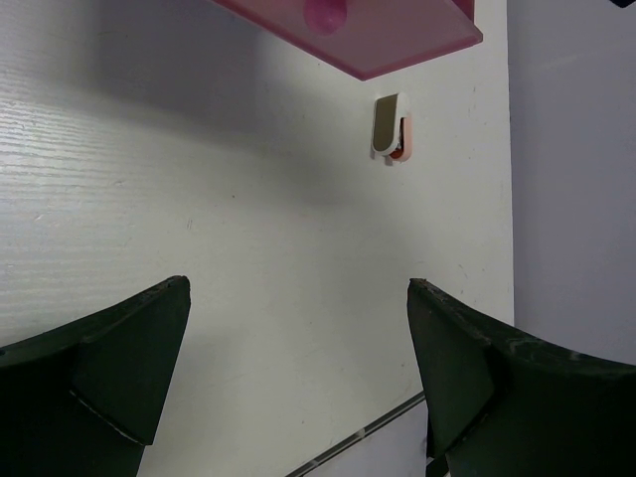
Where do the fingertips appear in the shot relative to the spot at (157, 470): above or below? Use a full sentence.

The fingertips appear above the spot at (157, 470) in the shot.

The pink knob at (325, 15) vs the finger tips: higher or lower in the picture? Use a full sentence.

The pink knob at (325, 15) is higher in the picture.

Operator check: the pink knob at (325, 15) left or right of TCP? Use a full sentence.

Measured against the claw, the pink knob at (325, 15) lies right.

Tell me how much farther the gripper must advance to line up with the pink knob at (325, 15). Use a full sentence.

For the fingertips to be even with the pink knob at (325, 15), the arm must advance 10.0 cm.

